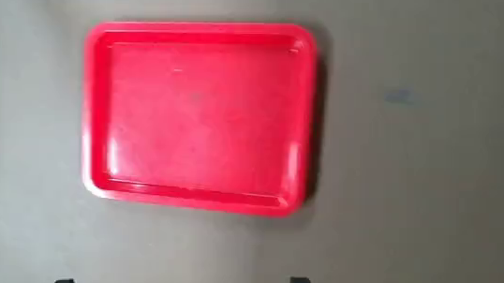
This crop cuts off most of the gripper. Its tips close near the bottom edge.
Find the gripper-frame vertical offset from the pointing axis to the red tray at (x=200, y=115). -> up 6.7 centimetres
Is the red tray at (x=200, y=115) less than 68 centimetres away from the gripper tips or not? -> yes
